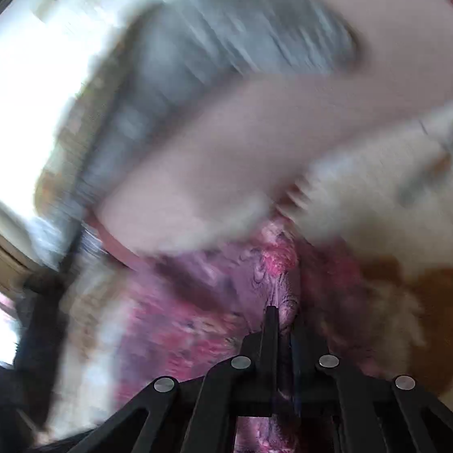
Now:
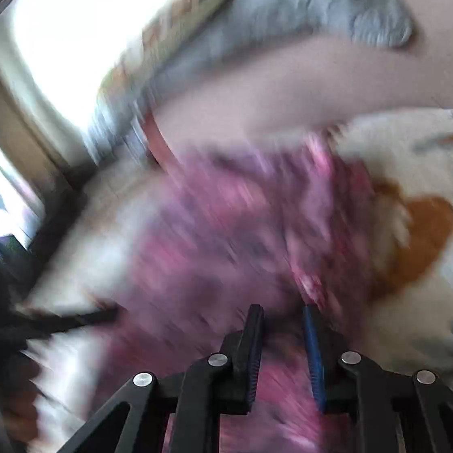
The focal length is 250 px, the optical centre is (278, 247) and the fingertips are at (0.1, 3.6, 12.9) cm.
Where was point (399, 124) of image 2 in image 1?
[368, 163]
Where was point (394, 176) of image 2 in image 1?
[388, 250]
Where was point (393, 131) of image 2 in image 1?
[365, 177]
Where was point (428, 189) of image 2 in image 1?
[432, 257]
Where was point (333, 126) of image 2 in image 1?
[292, 186]
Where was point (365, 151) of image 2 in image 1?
[340, 218]
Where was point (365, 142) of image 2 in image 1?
[336, 203]
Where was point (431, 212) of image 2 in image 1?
[445, 292]
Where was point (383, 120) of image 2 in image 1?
[348, 162]
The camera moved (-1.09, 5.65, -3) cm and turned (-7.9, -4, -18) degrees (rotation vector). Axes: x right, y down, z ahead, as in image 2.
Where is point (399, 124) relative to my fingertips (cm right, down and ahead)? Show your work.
Match in image 1: (368, 163)
Lens distortion: too large to triangulate
Depth ≈ 20.9 cm
Right of the camera ≈ 12.2 cm
Down from the camera ≈ -12.5 cm
From the fingertips = (right, down, depth) − fingertips = (12.2, -12.5, 20.9) − (0.1, 3.6, 12.9) = (12.1, -16.1, 8.0) cm
Between the fingers? no
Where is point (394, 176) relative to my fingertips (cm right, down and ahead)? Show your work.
Match in image 1: (388, 250)
Lens distortion: too large to triangulate
Depth ≈ 16.3 cm
Right of the camera ≈ 8.4 cm
Down from the camera ≈ -5.1 cm
From the fingertips = (right, down, depth) − fingertips = (8.4, -5.1, 16.3) − (0.1, 3.6, 12.9) = (8.3, -8.7, 3.4) cm
Between the fingers? no
